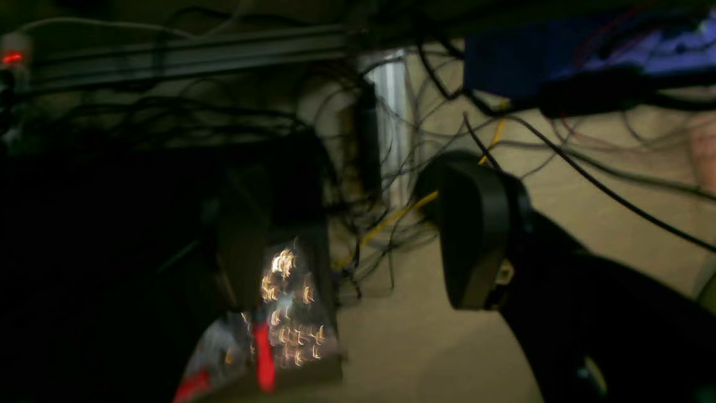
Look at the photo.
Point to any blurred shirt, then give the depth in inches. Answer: can't see any blurred shirt
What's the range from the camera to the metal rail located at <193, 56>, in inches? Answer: 17.8 in
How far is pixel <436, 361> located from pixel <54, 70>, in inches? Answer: 27.6 in
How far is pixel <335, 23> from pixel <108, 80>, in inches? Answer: 12.2 in
